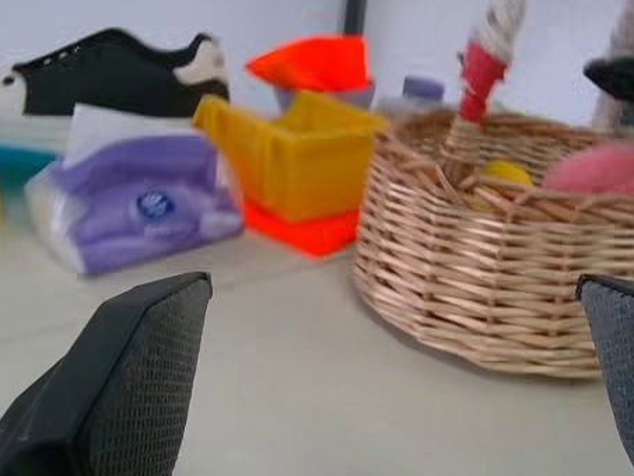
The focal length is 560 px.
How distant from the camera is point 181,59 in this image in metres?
0.543

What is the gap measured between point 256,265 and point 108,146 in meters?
0.123

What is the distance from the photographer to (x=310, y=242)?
0.419 meters

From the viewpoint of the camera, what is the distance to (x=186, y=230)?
1.285 ft

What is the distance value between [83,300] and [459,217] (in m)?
0.225

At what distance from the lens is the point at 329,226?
0.445m

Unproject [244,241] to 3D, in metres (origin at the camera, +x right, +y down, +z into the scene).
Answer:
(-0.054, 0.003, 0.418)

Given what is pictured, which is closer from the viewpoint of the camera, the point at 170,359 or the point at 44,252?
the point at 170,359

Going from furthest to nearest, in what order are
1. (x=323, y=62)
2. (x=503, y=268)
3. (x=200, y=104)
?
1. (x=323, y=62)
2. (x=200, y=104)
3. (x=503, y=268)

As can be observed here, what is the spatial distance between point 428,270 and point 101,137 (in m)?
0.222

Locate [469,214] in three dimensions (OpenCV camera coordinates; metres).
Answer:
(0.075, -0.011, 0.268)

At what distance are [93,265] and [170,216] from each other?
0.202 ft

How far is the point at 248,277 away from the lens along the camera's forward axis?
14.61 inches

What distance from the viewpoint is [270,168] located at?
0.432 meters

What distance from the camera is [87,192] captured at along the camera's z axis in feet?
1.162

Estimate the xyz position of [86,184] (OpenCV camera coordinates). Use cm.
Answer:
(-14.3, -3.3, 35.2)

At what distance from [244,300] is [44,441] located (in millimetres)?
289

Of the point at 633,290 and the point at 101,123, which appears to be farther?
the point at 101,123

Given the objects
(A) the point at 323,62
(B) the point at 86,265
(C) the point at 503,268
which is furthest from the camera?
(A) the point at 323,62

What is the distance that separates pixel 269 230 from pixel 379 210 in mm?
139

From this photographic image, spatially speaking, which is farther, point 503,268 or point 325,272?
point 325,272

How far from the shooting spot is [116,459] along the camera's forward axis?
6.5cm

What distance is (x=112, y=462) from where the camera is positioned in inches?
2.55
